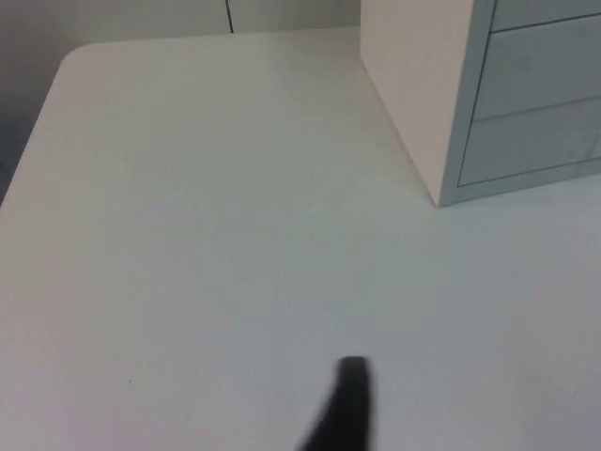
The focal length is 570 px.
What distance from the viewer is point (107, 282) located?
49.3 centimetres

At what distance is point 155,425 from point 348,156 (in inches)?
12.41

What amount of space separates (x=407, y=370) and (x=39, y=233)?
0.353 m

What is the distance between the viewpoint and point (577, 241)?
498mm

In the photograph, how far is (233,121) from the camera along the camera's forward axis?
0.632 m

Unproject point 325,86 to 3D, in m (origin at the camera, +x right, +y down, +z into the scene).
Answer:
(0.024, -0.172, 0.665)

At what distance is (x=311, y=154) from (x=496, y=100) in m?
0.202

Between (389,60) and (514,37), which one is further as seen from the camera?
(389,60)

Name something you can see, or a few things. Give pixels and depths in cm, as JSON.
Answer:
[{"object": "grey metal drawer cabinet", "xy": [488, 104], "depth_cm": 44.6}]

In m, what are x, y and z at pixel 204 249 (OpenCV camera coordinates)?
(-0.089, 0.012, 0.512)

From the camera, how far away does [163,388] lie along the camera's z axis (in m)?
0.425

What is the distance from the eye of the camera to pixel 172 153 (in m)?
0.601

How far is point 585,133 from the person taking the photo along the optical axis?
501 mm

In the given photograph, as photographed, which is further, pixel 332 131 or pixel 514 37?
pixel 332 131

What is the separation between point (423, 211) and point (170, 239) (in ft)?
0.762

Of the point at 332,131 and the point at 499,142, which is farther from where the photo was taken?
the point at 332,131

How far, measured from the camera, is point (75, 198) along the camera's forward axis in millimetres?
563

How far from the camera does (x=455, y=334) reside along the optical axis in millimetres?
443
